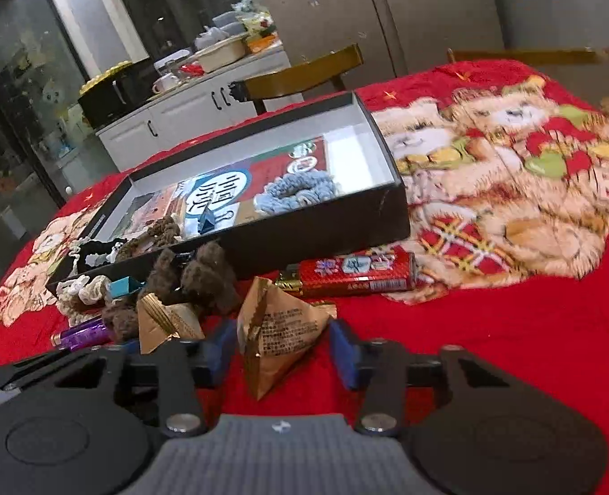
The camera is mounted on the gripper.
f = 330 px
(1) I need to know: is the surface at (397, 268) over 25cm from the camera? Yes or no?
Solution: No.
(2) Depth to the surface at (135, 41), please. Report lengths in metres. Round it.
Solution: Around 1.73m.
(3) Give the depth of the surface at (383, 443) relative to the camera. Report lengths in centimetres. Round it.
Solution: Looks like 5cm.
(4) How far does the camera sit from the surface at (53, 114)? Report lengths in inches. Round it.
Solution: The camera is 61in from the surface at (53, 114).
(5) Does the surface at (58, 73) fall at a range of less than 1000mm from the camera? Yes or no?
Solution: No.
